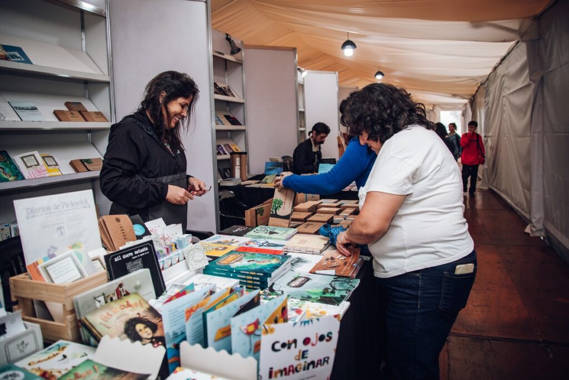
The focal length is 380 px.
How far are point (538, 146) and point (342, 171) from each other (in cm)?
379

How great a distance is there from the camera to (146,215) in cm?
208

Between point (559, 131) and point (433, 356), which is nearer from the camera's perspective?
point (433, 356)

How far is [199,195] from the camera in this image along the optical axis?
228 cm

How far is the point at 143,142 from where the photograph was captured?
6.51 feet

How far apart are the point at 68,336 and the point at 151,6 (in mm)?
2934

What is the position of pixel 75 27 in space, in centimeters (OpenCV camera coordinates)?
(-173, -135, 314)

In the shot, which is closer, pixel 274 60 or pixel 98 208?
pixel 98 208

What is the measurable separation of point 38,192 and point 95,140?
62 cm

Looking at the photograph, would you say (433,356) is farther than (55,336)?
Yes

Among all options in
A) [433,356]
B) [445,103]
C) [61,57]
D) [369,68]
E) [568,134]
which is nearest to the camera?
[433,356]

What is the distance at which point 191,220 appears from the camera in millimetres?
3439

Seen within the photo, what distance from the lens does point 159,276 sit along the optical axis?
1.32m

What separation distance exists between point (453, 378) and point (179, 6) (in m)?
3.45

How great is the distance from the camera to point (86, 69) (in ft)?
9.78

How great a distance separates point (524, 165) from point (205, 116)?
4.93 metres

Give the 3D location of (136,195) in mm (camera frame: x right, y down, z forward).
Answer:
(-761, 26, 1947)

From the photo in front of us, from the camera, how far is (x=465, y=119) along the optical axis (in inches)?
600

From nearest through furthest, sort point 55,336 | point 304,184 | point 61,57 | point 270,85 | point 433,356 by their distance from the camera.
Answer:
point 55,336, point 433,356, point 304,184, point 61,57, point 270,85

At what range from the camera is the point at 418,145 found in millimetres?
1357

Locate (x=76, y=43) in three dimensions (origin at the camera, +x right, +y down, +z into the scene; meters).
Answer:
(-1.73, -1.22, 3.15)

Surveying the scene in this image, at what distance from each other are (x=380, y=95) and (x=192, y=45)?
2343 millimetres

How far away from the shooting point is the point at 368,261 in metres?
1.79
